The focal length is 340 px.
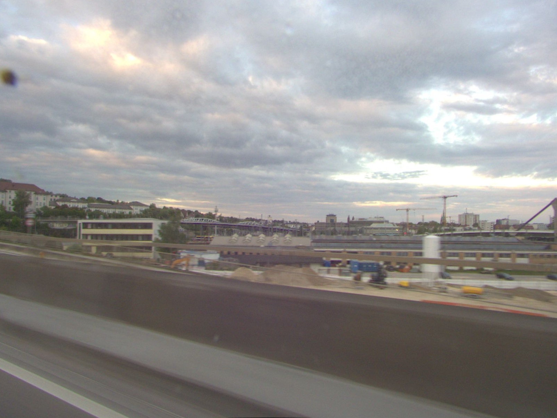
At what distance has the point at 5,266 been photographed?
6.03 m

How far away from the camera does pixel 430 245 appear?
60.8 meters

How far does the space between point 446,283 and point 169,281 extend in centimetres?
6600

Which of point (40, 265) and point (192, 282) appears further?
point (192, 282)

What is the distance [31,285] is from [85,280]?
148cm

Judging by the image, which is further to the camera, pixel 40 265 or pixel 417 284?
pixel 417 284

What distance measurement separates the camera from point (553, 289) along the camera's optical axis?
69.5m

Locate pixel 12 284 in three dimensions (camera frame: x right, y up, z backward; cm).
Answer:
(-464, -126, -577)

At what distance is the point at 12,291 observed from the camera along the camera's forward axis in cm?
568

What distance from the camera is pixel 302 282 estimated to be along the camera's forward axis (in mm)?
61168

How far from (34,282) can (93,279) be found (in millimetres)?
1577

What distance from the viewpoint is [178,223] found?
79.2 meters

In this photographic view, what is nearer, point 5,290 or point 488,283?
point 5,290

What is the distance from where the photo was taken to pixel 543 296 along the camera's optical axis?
59860mm

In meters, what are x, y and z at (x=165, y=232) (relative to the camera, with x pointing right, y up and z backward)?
(-26.31, -5.17, -78.11)

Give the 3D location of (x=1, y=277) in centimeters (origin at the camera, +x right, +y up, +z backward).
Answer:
(-502, -119, -600)

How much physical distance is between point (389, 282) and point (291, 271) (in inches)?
897

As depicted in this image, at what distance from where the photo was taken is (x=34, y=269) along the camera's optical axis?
5544 mm

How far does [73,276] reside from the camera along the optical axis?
16.1ft

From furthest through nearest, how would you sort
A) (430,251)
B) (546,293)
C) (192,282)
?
(546,293)
(430,251)
(192,282)

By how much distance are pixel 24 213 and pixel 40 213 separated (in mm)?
1138

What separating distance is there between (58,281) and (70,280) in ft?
1.06

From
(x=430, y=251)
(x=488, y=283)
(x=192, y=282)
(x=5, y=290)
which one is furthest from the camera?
(x=488, y=283)
